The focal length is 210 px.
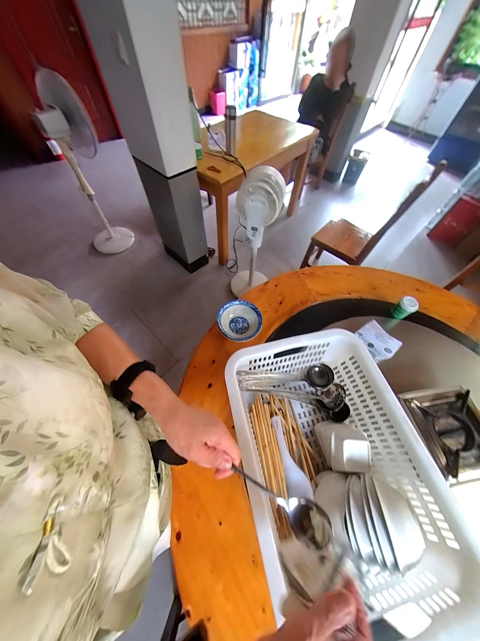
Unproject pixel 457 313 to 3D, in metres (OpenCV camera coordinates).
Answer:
(0.898, -0.030, 0.862)

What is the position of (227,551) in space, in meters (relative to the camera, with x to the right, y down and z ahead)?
(-0.030, 0.536, 0.485)

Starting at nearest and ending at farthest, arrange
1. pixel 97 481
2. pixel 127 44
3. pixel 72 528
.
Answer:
pixel 72 528
pixel 97 481
pixel 127 44

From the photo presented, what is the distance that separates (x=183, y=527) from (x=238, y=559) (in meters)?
0.144

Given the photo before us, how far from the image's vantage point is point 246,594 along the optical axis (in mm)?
449

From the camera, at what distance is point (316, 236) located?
5.270 feet

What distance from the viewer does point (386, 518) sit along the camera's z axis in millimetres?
420

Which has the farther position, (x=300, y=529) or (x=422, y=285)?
(x=422, y=285)

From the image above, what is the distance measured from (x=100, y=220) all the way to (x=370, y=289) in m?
2.411

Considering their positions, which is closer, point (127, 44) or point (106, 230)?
point (127, 44)

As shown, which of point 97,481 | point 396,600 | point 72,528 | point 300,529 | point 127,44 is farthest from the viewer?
point 127,44

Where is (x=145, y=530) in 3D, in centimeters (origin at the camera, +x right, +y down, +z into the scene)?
(-12.6, 28.1, 27.9)

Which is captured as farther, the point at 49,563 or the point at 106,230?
the point at 106,230

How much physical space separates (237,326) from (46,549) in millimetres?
642

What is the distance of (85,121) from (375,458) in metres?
2.464

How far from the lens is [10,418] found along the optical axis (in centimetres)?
16.3

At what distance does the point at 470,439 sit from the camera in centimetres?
53.8

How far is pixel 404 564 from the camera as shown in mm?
376

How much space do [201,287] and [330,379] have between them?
5.033 ft

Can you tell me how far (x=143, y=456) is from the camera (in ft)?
0.961

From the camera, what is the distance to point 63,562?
16.2 centimetres

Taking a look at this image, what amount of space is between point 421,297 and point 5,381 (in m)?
1.236

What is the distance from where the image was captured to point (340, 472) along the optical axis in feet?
1.615
